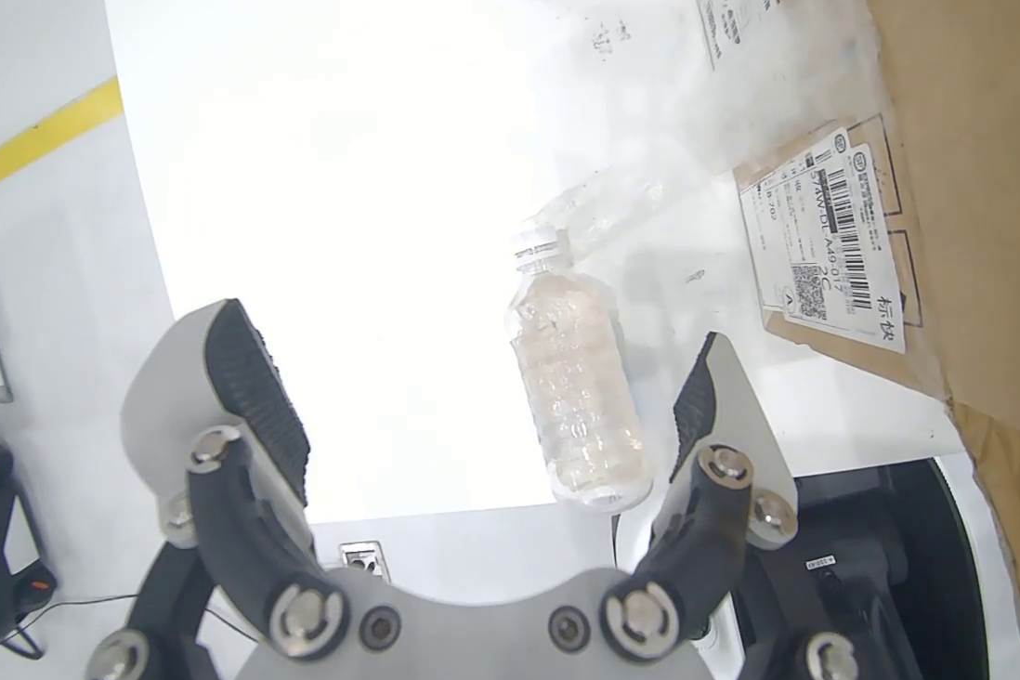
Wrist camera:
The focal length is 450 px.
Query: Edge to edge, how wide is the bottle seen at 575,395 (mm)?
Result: 64 millimeters
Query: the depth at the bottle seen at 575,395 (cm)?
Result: 28.2 centimeters
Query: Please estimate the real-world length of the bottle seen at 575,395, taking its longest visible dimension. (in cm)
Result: 18.8 centimeters
